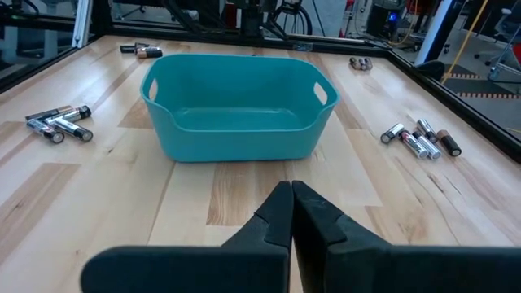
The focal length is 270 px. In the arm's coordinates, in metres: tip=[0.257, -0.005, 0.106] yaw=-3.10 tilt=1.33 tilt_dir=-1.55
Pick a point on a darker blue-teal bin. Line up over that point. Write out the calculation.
Darker blue-teal bin: at (238, 110)
Spot straight below the gripper: below the picture
Gap right in the picture: about -0.039 m
Gap up in the picture: about 0.282 m
Picture right, in the arm's axes = (cos(yaw), sin(yaw)) = (cos(-3.10), sin(-3.10)) = (-0.999, -0.042)
Picture up, in the arm's axes = (-sin(yaw), cos(yaw)) = (0.042, -0.999)
Move = gap right * picture right + gap up * picture up = -0.039 * (-0.999, -0.042) + 0.282 * (0.042, -0.999) = (0.051, -0.280) m
New position = tip + move = (0.257, -0.005) + (0.051, -0.280) = (0.308, -0.285) m
Distance to move = sqrt(0.051^2 + (-0.280)^2) = 0.285 m
Already lined up (within 0.02 m)? 0.285 >= 0.02, so no
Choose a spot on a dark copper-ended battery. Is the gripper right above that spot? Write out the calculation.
Dark copper-ended battery: at (453, 149)
Spot straight below the gripper: below the picture
Gap right in the picture: about 0.255 m
Gap up in the picture: about 0.212 m
Picture right, in the arm's axes = (cos(yaw), sin(yaw)) = (cos(-3.10), sin(-3.10)) = (-0.999, -0.042)
Picture up, in the arm's axes = (-sin(yaw), cos(yaw)) = (0.042, -0.999)
Move = gap right * picture right + gap up * picture up = 0.255 * (-0.999, -0.042) + 0.212 * (0.042, -0.999) = (-0.246, -0.222) m
New position = tip + move = (0.257, -0.005) + (-0.246, -0.222) = (0.011, -0.227) m
Distance to move = sqrt((-0.246)^2 + (-0.222)^2) = 0.331 m
Lined up (within 0.02 m)? 0.331 >= 0.02, so no
